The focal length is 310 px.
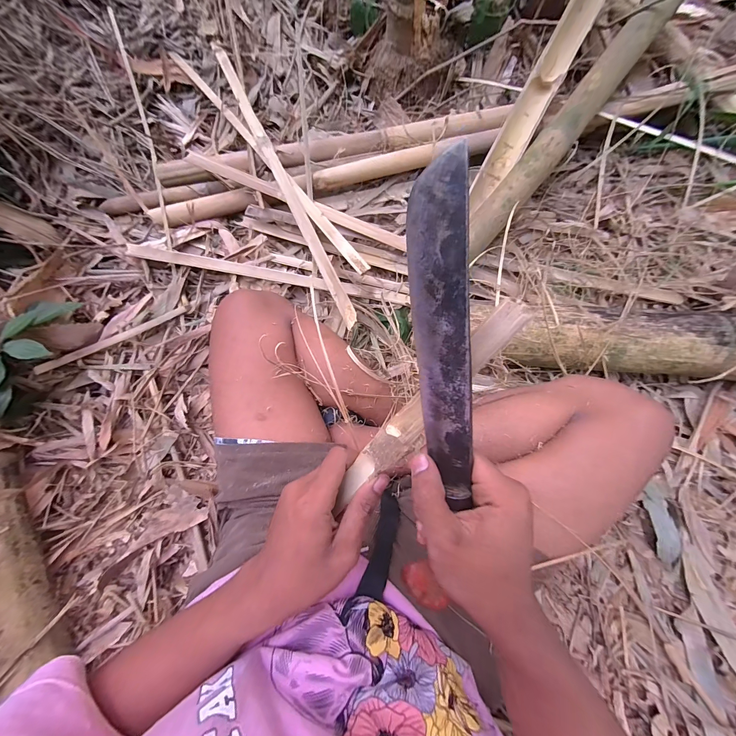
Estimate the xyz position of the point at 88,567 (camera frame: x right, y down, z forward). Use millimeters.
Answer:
(-401, 286, 450)

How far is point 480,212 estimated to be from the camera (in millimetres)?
600

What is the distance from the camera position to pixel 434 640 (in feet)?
0.989

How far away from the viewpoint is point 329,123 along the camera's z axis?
788mm

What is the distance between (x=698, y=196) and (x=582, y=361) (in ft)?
1.605

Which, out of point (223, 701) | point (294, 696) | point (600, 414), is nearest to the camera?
point (223, 701)

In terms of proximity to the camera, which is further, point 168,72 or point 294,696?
point 168,72

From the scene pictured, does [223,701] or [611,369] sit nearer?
[223,701]

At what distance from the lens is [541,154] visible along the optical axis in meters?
0.602

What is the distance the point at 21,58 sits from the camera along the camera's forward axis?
0.729m

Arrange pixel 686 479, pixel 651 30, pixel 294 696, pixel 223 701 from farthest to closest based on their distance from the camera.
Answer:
pixel 651 30, pixel 686 479, pixel 294 696, pixel 223 701

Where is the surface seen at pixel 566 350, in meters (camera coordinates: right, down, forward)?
(0.344, -0.031, 0.542)

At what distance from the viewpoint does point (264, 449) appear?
40.8 centimetres

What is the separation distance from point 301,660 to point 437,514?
18.5 centimetres

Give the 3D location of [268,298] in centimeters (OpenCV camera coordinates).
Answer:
(-15.0, -10.5, 47.1)

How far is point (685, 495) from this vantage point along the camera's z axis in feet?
1.698

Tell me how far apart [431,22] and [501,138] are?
292 millimetres

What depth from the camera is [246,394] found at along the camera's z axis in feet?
1.376

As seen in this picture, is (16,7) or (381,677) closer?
(381,677)

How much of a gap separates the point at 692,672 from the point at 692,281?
639mm

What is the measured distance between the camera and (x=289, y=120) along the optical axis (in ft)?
2.612

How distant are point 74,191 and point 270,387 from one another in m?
0.761

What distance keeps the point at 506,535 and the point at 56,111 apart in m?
1.120
